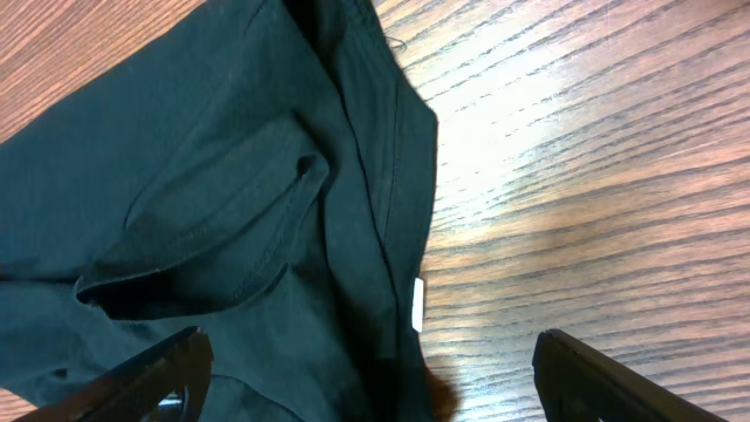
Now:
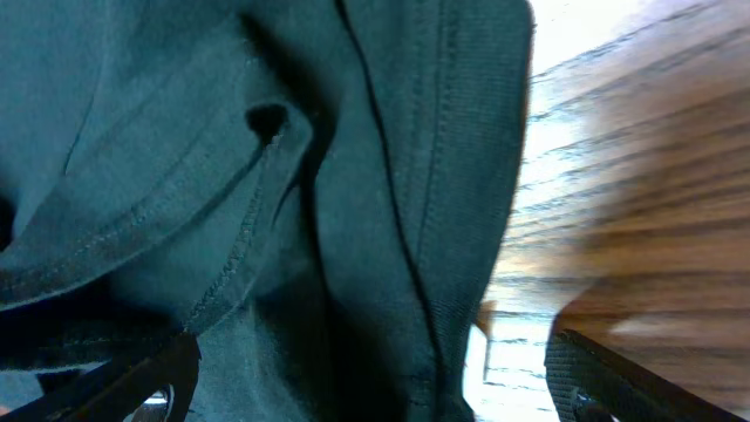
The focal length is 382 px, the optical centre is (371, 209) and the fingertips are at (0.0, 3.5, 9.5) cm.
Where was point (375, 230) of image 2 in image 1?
[361, 226]
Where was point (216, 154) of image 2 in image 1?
[264, 185]
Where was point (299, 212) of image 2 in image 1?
[316, 218]
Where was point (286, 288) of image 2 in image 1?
[305, 266]
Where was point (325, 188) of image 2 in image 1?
[331, 204]
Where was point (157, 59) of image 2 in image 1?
[231, 131]
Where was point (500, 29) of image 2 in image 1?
[423, 123]
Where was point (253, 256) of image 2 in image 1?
[283, 247]
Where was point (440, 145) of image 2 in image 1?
[395, 178]
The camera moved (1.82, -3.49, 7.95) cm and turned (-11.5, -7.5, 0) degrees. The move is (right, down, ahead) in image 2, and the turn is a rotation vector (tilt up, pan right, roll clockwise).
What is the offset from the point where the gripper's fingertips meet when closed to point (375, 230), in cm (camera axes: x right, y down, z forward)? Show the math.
Match in image 1: (361, 226)
Lens distortion: small
Without the rotation = (361, 226) rotated by (11.5, 7.5, 0) degrees = (411, 149)
Disparity in y = 149 - 230 = -81 px
Pixels from centre = 149 - 209 = -60 px
Depth = (focal length * move down - pixels from centre * move ahead) / disparity = (382 * (-3.49) - (-60) * 7.95) / (-81) = (-1333.18 - (-477)) / (-81) = -856.18 / (-81) = 10.6 cm
Right of the camera = (x - centre x) * depth / focal length = (375 - 371) * 10.6 / 382 = 0.1 cm
Down from the camera = (y - centre y) * depth / focal length = (230 - 209) * 10.6 / 382 = 0.6 cm
From the fingertips = (right, down, depth) - fingertips = (0.1, 0.6, 10.6) - (0.0, 3.5, 9.5) = (0.1, -2.9, 1.1) cm
Between the fingers? no
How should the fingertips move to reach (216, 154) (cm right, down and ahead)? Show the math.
Match in image 1: (264, 185)
Lens distortion: small
Without the rotation = (264, 185) rotated by (11.5, 7.5, 0) degrees = (314, 108)
Disparity in x = 314 - 216 = 98 px
Pixels from centre = 314 - 371 = -57 px
Depth = (focal length * move right - pixels from centre * move ahead) / disparity = (382 * 1.82 - (-57) * 7.95) / 98 = (695.24 - (-453.15)) / 98 = 1148.39 / 98 = 11.7 cm
Right of the camera = (x - centre x) * depth / focal length = (216 - 371) * 11.7 / 382 = -4.7 cm
Down from the camera = (y - centre y) * depth / focal length = (154 - 209) * 11.7 / 382 = -1.7 cm
From the fingertips = (right, down, depth) - fingertips = (-4.7, -1.7, 11.7) - (0.0, 3.5, 9.5) = (-4.7, -5.2, 2.2) cm
Between the fingers? no
